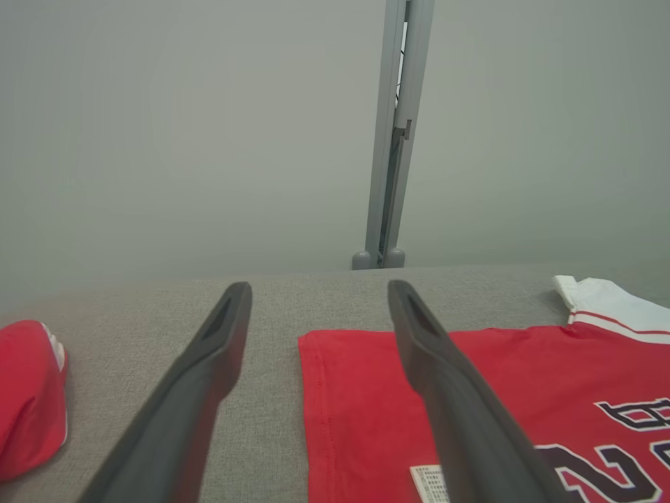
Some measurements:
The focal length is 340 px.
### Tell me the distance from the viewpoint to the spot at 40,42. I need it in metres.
0.504

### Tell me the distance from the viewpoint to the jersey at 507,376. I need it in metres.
0.279

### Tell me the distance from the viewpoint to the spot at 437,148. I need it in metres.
0.660

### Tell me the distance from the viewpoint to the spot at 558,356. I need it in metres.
0.298

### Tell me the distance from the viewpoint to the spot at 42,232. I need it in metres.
0.654

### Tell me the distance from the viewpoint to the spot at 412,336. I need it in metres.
0.085

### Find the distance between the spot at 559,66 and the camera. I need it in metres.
0.601

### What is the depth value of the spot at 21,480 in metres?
0.200

